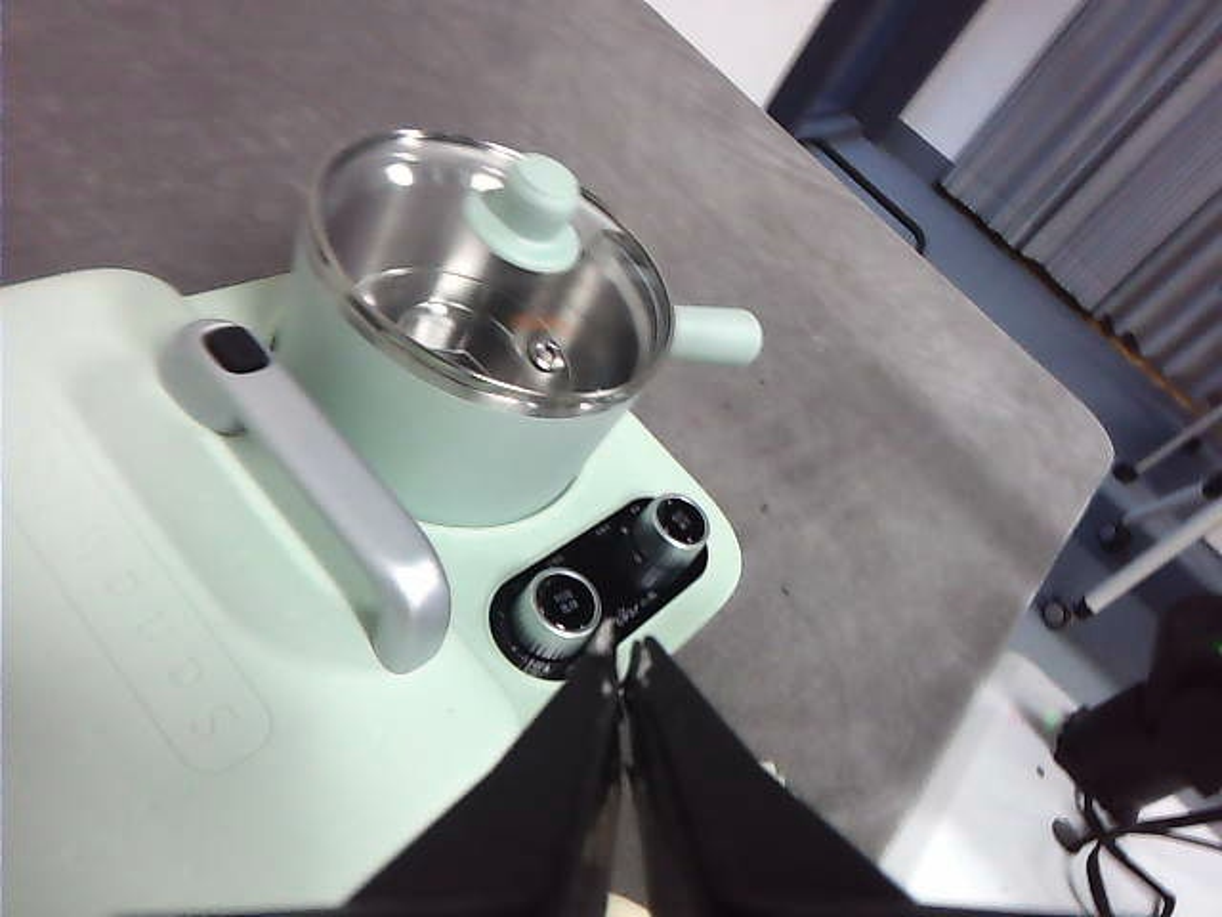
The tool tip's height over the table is 25.9 cm.
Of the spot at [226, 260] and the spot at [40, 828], the spot at [226, 260] is lower.
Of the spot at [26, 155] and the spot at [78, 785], the spot at [78, 785] is higher.
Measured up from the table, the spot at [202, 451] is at 8.9 cm.
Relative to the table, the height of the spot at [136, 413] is 8.8 cm.
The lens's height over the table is 35.9 cm.
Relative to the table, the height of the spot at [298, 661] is 8.9 cm.
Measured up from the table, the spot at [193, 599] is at 8.8 cm.
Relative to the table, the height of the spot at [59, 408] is 8.8 cm.
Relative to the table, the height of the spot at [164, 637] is 8.8 cm.
